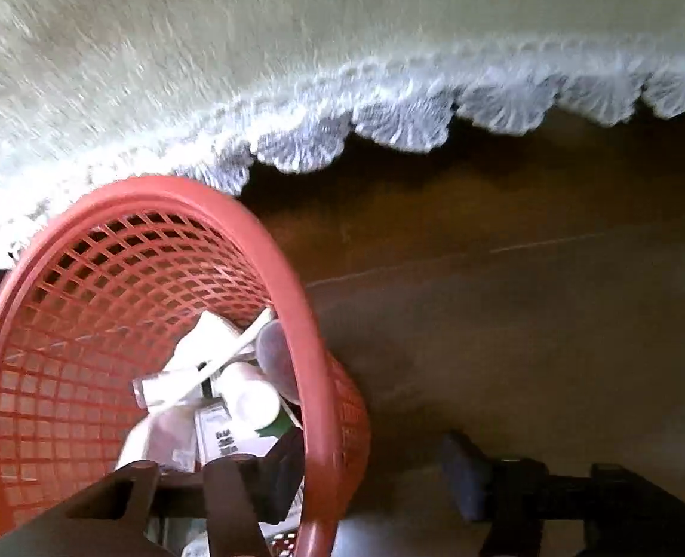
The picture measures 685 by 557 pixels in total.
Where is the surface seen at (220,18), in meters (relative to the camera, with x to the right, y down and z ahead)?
(-0.058, -0.126, 0.180)

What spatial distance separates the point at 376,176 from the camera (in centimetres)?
34.9

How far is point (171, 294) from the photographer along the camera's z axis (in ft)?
0.730

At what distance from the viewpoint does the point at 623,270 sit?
0.282 m

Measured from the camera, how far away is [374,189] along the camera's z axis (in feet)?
1.138

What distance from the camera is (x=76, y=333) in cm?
19.7

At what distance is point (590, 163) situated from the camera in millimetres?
306

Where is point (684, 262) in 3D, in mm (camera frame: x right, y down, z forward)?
(261, -22, 266)

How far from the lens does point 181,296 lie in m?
0.233

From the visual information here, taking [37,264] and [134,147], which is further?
[134,147]

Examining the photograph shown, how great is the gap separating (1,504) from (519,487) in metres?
0.215

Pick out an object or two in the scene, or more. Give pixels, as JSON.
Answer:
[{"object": "red mesh basket", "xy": [148, 198]}]

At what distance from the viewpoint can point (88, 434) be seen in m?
0.195

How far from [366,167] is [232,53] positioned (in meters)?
0.171

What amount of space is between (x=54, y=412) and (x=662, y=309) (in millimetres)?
396

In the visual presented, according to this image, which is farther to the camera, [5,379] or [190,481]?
[5,379]

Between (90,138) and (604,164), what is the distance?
37.0 centimetres

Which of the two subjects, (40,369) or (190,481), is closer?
(190,481)
